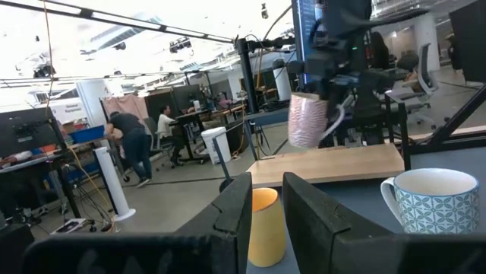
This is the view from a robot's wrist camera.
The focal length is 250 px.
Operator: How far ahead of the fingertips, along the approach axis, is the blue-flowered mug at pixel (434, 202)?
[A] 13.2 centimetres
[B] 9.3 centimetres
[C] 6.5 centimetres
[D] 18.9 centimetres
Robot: B
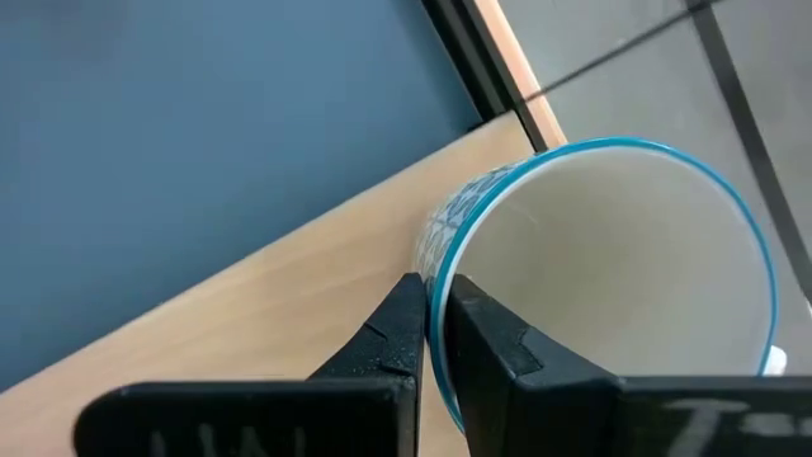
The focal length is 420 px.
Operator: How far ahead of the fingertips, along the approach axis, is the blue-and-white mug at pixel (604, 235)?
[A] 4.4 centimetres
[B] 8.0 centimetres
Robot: A
